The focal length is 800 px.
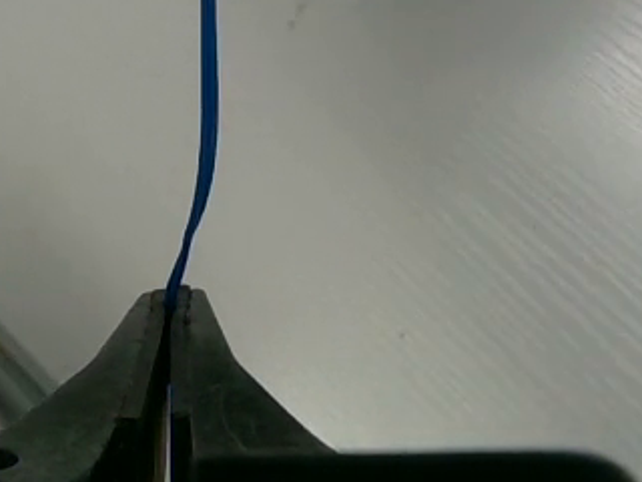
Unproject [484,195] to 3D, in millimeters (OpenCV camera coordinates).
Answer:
(61, -17, 311)

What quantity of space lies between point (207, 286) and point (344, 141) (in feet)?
0.265

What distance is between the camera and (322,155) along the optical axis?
1.042 feet

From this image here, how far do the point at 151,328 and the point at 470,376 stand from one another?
21.7 cm

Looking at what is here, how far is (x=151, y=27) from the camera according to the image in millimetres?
322

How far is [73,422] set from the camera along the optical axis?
83 mm

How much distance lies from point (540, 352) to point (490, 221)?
2.04 inches

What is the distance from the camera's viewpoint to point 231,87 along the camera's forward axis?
1.050 feet

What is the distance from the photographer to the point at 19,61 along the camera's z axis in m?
0.330

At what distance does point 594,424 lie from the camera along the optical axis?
312 mm

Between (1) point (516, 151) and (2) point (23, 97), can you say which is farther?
(2) point (23, 97)

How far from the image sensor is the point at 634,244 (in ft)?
1.003

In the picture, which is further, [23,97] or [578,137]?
[23,97]

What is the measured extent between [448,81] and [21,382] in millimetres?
220

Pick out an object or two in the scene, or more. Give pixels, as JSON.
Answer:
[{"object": "thin blue cable", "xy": [205, 117]}]

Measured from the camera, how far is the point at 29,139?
332mm

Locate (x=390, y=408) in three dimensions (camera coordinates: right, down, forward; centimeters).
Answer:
(2.6, 6.5, 32.1)
